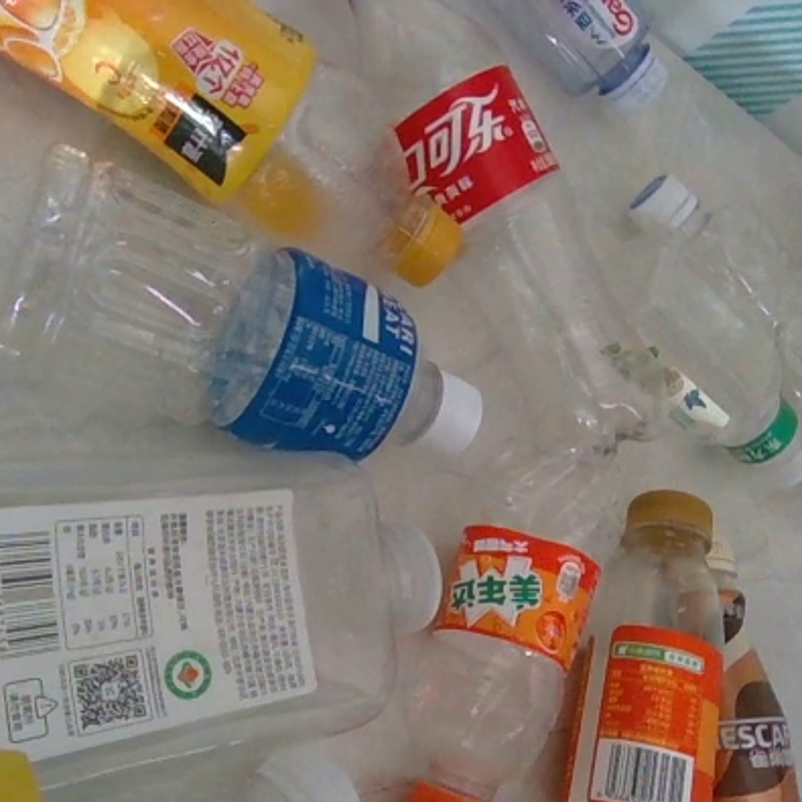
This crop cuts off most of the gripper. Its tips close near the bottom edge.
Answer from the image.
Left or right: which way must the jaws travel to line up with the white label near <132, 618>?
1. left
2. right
1
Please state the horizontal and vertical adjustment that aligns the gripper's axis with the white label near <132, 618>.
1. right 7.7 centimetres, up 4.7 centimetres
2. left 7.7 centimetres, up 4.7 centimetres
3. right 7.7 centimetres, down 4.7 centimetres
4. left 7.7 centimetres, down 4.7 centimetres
4
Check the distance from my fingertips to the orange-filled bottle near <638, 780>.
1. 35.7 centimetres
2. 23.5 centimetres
2
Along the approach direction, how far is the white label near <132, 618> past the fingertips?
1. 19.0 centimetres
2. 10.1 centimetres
2
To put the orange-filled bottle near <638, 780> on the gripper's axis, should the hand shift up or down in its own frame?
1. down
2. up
1
